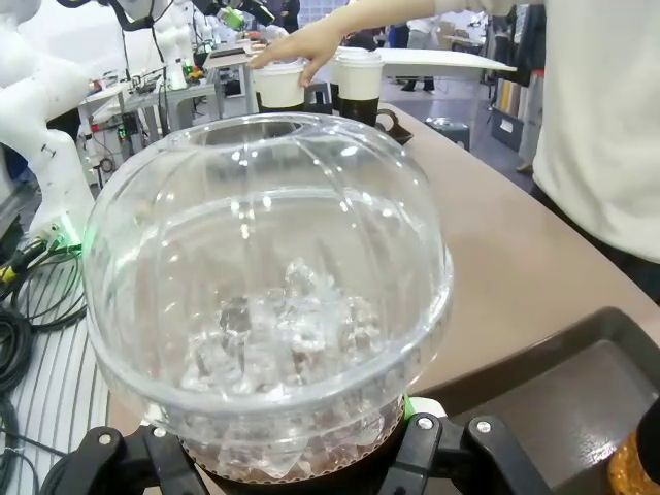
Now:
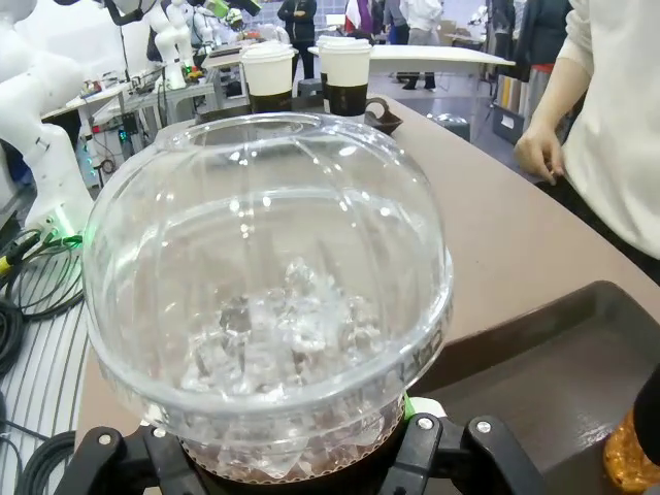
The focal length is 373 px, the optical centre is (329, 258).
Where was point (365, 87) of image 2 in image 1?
[377, 100]
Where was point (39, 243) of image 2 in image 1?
[45, 252]
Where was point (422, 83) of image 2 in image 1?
[421, 84]
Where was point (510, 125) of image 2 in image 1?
[509, 129]
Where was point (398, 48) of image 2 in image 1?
[399, 52]
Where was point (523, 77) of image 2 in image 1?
[523, 82]
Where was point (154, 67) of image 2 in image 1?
[154, 66]
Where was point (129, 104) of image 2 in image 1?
[129, 104]
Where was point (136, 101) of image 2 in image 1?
[136, 101]
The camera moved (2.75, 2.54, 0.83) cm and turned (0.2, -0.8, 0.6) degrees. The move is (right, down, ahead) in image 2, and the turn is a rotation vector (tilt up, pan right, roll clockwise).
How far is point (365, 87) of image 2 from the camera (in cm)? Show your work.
Match in image 1: (377, 100)
Lens distortion: too large to triangulate
Depth by eye ≈ 63.3 cm
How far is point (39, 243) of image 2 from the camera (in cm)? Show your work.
Match in image 1: (45, 252)
Lens distortion: too large to triangulate
Depth by eye ≈ 63.1 cm
